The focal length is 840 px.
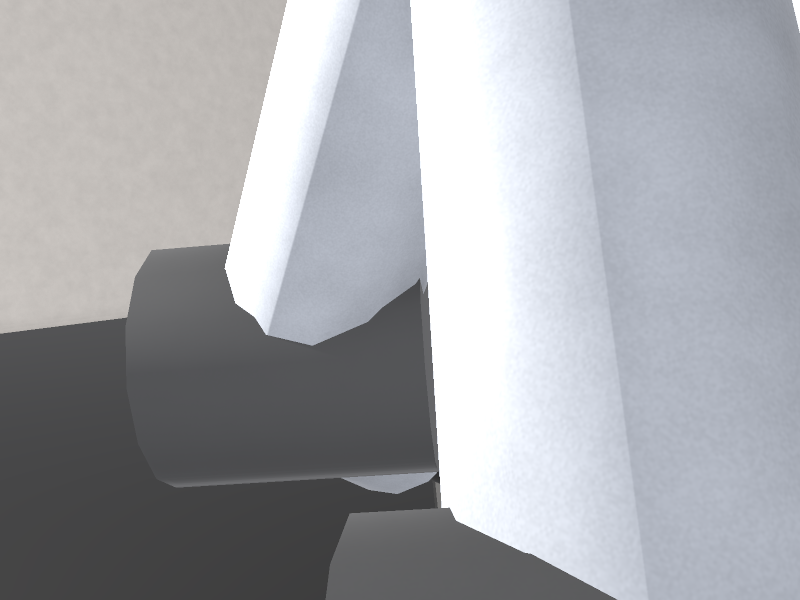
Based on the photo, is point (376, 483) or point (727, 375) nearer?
point (727, 375)

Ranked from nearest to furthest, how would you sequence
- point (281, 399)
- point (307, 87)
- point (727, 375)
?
point (727, 375) → point (307, 87) → point (281, 399)

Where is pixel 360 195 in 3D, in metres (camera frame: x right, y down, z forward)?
(-0.012, -0.032, 0.258)

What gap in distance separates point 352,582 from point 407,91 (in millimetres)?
161

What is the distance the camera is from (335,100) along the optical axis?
24.6cm

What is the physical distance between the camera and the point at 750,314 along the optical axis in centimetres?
11.7

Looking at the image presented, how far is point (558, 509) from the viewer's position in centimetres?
11.6

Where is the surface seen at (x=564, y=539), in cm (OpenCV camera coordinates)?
(2.2, 3.2, 11.4)

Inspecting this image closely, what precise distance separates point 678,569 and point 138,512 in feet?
2.534

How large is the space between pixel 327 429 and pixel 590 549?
0.187 metres

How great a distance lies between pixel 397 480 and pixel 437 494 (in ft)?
0.208

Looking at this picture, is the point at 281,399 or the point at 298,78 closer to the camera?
the point at 298,78

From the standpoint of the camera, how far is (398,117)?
247 mm

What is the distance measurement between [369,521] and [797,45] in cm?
10.9

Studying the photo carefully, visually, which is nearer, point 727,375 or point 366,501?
point 727,375

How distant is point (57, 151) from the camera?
3.554 m

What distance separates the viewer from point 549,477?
117 mm

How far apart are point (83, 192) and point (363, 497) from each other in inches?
125.83

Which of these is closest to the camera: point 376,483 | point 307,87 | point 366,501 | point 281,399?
point 307,87

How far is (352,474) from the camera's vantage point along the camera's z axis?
0.320 m

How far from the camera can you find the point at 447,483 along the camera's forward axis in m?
0.141

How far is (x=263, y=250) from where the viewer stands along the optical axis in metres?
0.279

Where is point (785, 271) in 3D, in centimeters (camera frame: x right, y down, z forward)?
(5.5, -0.4, 12.1)
